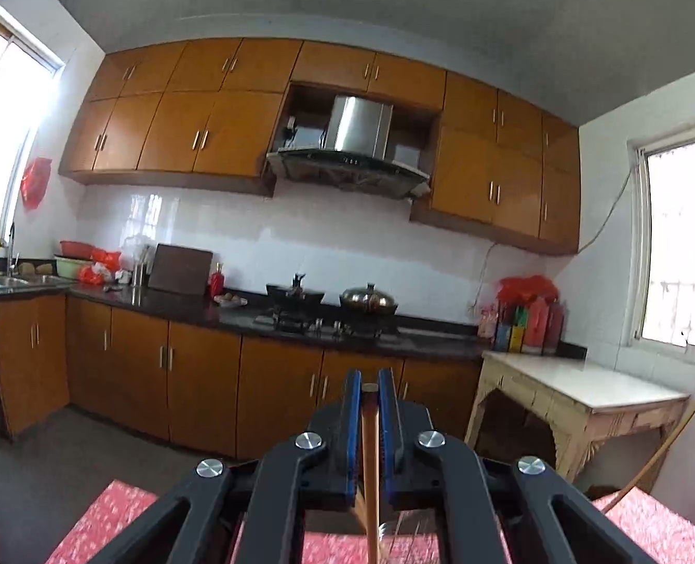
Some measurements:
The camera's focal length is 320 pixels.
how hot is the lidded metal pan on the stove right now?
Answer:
Can't tell the pan's temperature from a photo.
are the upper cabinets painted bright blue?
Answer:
No, the upper cabinets are an orange-brown wood colour.
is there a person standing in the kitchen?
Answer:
No, nobody's in view.
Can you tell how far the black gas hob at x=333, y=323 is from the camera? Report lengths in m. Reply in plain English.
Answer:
That's 1.56 m.
